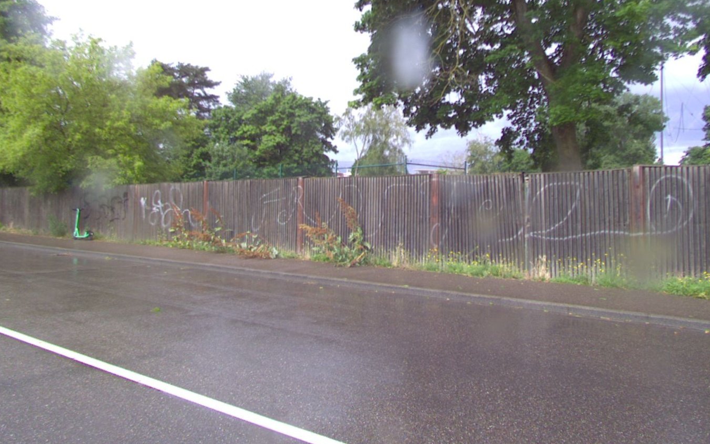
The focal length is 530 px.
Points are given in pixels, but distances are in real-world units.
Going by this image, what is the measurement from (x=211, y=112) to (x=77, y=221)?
59.7 meters

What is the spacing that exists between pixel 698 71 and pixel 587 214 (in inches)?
819

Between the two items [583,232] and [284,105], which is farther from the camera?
[284,105]

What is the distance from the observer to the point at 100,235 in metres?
20.0

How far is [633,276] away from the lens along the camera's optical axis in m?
9.06

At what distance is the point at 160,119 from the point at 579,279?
762 inches

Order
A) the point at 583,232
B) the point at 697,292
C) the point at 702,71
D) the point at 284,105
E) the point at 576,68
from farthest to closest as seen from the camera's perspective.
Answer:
the point at 284,105, the point at 702,71, the point at 576,68, the point at 583,232, the point at 697,292

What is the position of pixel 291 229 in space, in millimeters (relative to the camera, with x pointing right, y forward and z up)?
(-1683, 14063, -181)

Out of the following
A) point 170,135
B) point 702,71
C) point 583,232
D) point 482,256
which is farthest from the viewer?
point 702,71

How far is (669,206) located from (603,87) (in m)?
8.04

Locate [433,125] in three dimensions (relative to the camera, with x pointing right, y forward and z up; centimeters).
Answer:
(298, 1964, 356)

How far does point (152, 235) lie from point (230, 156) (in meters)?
42.5

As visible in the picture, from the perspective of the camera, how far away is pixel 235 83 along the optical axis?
74.3 m

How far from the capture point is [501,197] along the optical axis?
412 inches

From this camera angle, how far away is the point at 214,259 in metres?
13.7

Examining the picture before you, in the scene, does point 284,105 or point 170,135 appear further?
point 284,105

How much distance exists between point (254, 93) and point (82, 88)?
54392mm

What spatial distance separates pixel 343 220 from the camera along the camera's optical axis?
1302cm

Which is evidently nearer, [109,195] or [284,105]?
[109,195]

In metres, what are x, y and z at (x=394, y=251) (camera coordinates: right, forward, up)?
(0.90, 12.06, -0.65)

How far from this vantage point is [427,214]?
38.0ft

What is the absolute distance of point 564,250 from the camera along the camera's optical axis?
9.89 metres

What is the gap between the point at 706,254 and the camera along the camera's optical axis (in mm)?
8629
